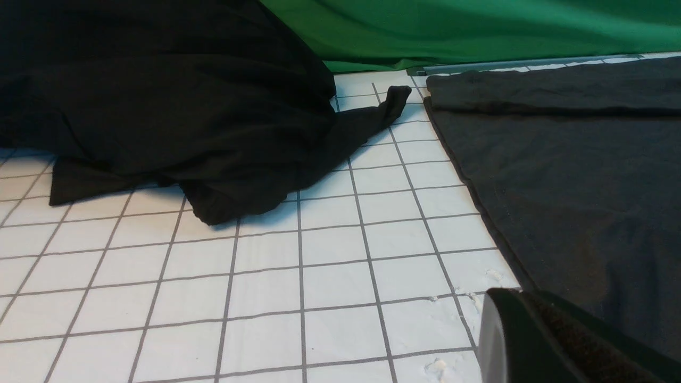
I'd like the distance from the camera to the tablecloth at pixel (266, 298).
12.0 inches
Could you check if the surface at (376, 198) is closer to the camera than 40 inches?
yep
How far off is the surface at (625, 57) from the tablecloth at pixel (266, 298)?
22.2 inches
I want to know how far the surface at (511, 300) is from the camera.
4.2 inches
Compute the norm of the vector from the surface at (376, 198) to the surface at (204, 72).
6.7 inches
Measured from the camera, is the surface at (625, 57) farther than the surface at (292, 245)?
yep
The surface at (225, 162) is it farther from camera than the surface at (384, 317)?
yep
